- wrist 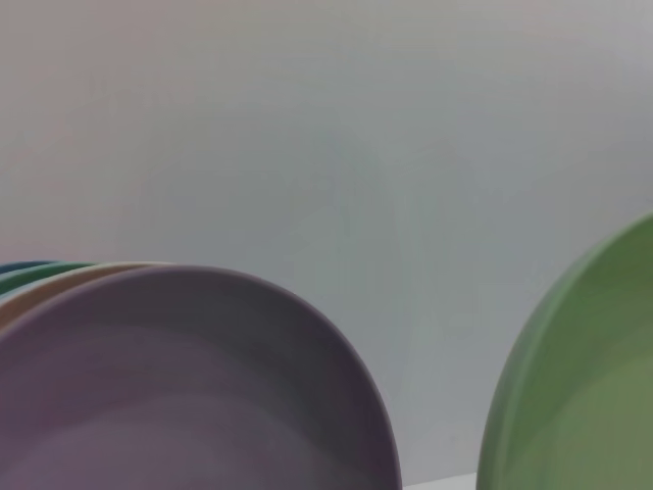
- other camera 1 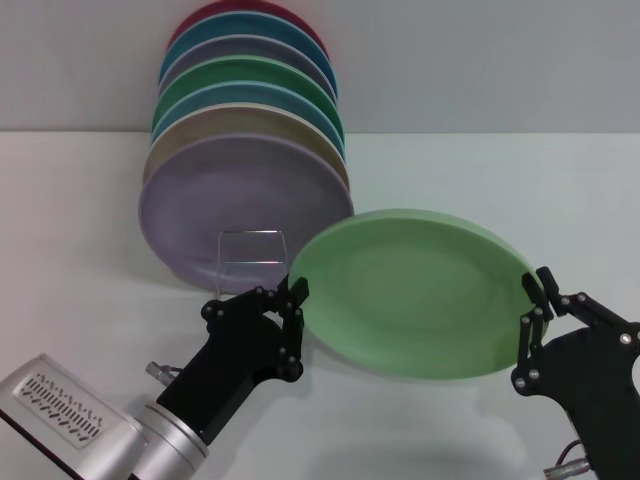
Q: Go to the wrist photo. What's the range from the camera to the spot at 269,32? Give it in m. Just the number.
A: 0.474
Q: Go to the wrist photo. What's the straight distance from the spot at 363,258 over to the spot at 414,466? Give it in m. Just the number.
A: 0.186
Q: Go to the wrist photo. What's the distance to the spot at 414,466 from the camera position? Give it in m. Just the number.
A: 0.534
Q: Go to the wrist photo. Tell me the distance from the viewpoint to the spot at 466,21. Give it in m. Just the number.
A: 0.520
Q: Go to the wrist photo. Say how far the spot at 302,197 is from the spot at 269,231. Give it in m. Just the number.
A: 0.037
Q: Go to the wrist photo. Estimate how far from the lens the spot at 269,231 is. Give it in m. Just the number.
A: 0.477
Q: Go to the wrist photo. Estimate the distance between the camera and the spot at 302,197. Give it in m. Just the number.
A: 0.484
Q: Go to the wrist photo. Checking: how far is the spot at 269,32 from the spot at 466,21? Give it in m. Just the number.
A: 0.168
